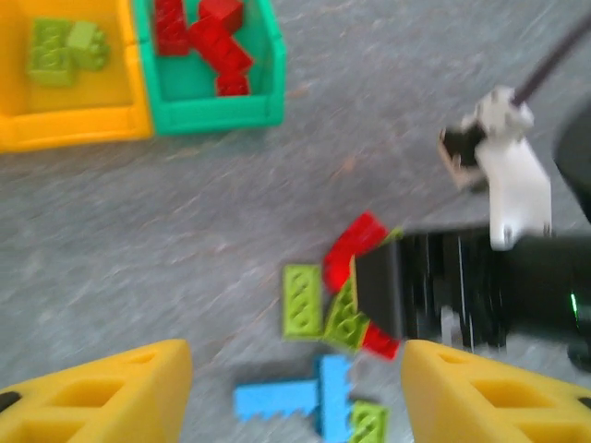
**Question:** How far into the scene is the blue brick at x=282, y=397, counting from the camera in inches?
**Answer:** 10.9 in

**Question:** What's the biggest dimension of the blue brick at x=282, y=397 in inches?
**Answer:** 2.5 in

